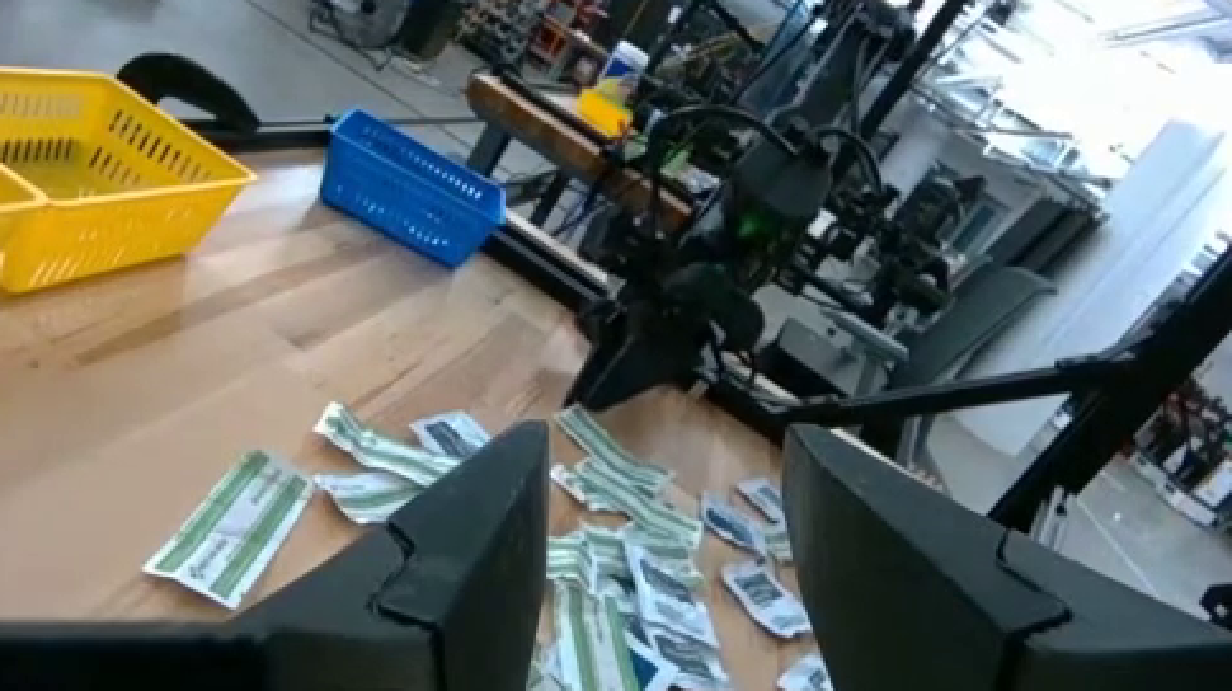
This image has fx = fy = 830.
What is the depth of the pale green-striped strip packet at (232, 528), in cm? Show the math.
True span ≈ 3.4 cm
Opposite edges: (201, 505), (271, 556)
Apparent span = √((271 − 201)² + (556 − 505)²) = 87 px
Distance = focal length × true span / apparent span = 830 × 3.4 / 87 = 32.4 cm
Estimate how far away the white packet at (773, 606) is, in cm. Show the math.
True span ≈ 5.3 cm
Opposite edges: (735, 565), (798, 634)
Apparent span = √((798 − 735)² + (634 − 565)²) = 93 px
Distance = focal length × true span / apparent span = 830 × 5.3 / 93 = 47.3 cm
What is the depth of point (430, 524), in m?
0.07
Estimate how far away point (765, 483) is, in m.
0.66
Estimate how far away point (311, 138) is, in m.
0.73
